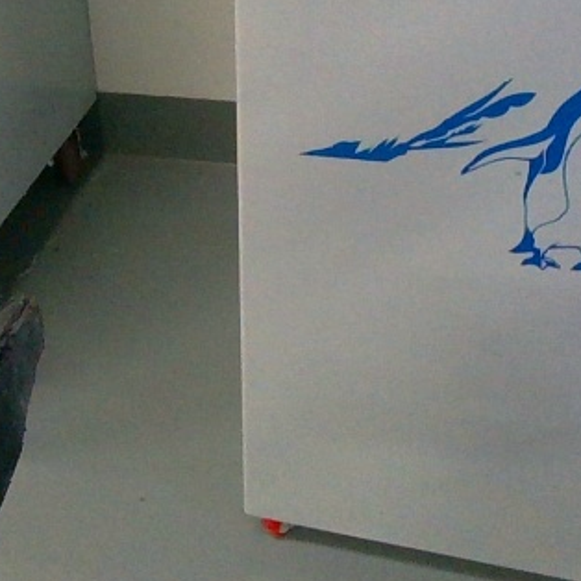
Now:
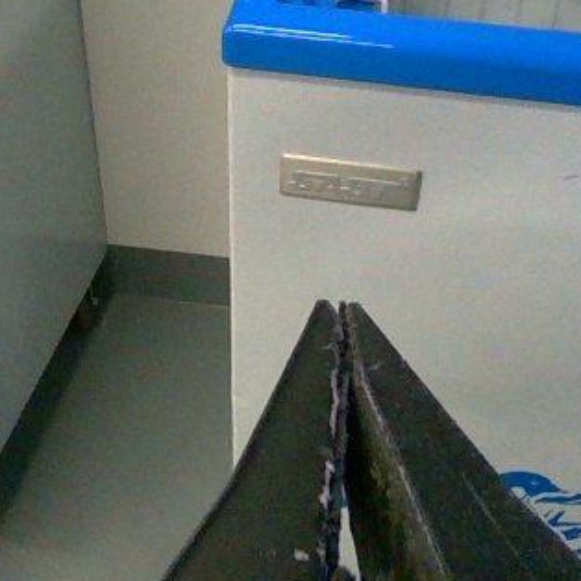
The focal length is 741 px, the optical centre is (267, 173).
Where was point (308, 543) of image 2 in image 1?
on the gripper
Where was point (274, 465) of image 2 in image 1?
on the gripper
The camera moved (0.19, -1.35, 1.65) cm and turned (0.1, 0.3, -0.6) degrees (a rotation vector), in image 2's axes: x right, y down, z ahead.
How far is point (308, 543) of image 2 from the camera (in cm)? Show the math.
Match in image 1: it moves with the camera, so can't triangulate
Depth by eye ≈ 6.1 cm
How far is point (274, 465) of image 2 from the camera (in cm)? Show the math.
Match in image 1: it moves with the camera, so can't triangulate
Depth by eye ≈ 6.9 cm
